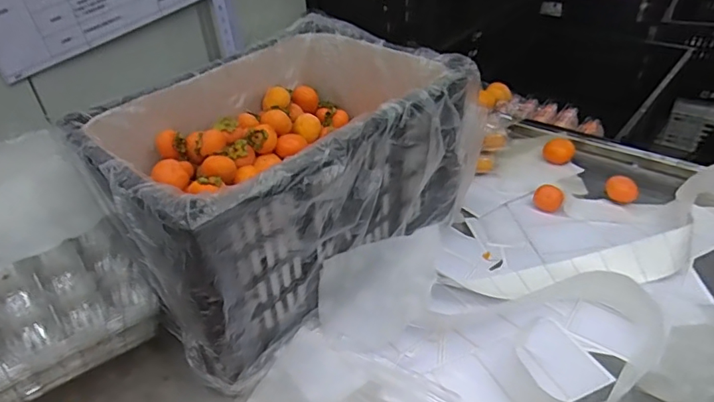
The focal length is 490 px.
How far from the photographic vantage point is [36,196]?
0.631m

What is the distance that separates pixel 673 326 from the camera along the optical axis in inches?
27.20

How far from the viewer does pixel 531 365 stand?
0.640 metres

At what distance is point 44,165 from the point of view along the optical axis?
0.665 meters

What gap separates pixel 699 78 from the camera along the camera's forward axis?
68.25 inches

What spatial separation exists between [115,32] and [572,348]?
989 mm

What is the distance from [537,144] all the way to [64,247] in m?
0.892

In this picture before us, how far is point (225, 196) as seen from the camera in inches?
19.18

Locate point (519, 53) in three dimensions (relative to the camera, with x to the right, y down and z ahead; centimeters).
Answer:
(45.7, -42.0, 147.8)

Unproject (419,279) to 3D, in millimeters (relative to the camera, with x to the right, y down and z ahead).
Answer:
(79, 104, 648)

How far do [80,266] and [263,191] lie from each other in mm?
308

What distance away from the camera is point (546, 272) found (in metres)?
0.780

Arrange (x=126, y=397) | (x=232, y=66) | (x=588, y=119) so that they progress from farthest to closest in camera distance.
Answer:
(x=588, y=119) > (x=232, y=66) > (x=126, y=397)

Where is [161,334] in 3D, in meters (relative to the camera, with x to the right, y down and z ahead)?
(-0.285, 0.194, 0.679)

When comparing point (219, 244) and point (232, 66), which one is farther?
point (232, 66)

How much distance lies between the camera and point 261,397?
0.580 metres

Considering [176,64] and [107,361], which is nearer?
[107,361]

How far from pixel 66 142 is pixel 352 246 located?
0.411 meters

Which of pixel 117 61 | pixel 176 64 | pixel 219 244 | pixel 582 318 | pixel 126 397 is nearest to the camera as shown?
pixel 219 244

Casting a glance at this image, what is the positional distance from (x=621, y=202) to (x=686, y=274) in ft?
0.600

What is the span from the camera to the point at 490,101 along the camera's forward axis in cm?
98.0

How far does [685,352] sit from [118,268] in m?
0.746

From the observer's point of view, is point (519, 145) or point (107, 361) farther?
point (519, 145)
